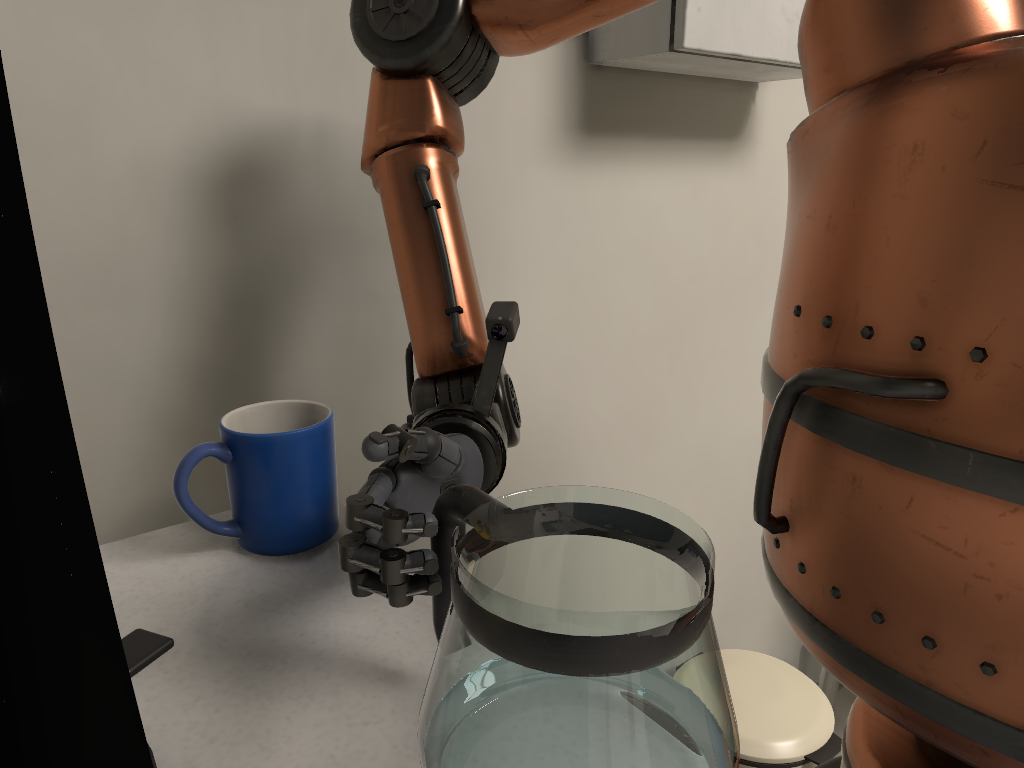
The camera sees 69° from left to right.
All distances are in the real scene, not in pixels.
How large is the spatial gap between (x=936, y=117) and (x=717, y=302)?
33.38 inches

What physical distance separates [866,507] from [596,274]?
2.154 ft

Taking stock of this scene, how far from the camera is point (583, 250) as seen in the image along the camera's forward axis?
986mm

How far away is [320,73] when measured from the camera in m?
0.721

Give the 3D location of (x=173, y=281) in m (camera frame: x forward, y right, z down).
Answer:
(0.681, -0.311, -0.094)

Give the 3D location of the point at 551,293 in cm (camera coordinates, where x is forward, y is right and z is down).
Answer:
(96.8, 5.2, -11.8)

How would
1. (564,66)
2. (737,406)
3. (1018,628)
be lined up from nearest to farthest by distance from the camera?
(1018,628) → (564,66) → (737,406)

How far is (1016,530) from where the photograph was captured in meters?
0.336

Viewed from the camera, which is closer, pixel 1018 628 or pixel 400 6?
pixel 1018 628

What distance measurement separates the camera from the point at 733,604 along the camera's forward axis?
4.708ft

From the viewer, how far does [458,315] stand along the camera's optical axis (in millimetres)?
529

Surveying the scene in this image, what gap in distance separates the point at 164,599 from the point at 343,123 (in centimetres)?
48.5

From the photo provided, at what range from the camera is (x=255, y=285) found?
0.728 metres

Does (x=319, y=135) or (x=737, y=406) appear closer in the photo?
(x=319, y=135)

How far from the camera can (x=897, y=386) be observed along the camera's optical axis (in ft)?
1.145

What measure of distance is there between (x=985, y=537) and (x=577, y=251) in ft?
2.272

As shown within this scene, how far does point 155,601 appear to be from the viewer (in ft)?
1.572

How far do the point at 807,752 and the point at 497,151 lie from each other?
3.114ft

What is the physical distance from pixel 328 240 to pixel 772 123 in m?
0.775

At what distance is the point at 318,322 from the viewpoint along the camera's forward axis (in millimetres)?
777

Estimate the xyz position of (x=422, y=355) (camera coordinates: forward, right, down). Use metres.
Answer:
(0.539, -0.065, -0.021)

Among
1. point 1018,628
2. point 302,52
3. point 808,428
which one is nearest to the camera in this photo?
point 1018,628

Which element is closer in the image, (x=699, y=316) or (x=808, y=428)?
(x=808, y=428)
